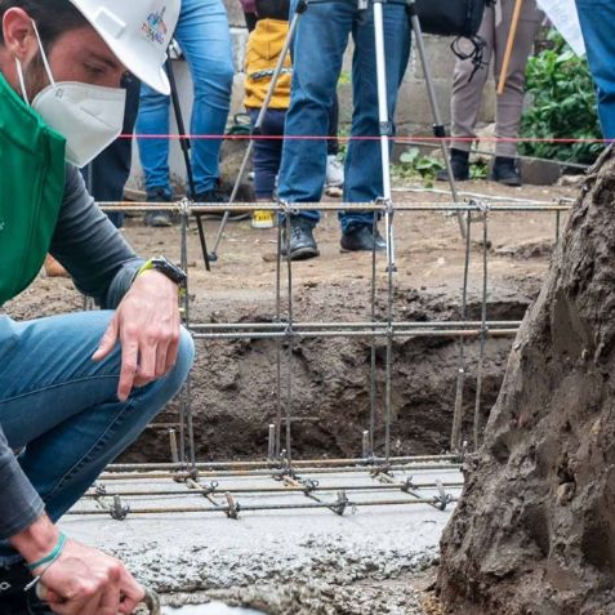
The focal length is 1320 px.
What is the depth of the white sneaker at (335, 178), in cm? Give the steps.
Edge pixels: (335, 154), (333, 196)
True span parallel to the image plane: about 25.0 cm
Span in the image = sqrt((335 - 333)^2 + (196 - 154)^2) = 42 px
Distance = focal length * true span / span in the image = 1320 * 25.0 / 42 = 785.7 cm
